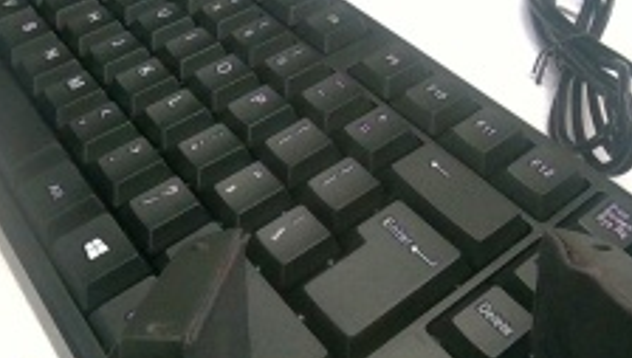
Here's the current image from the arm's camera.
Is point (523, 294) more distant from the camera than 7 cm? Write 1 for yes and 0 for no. 1
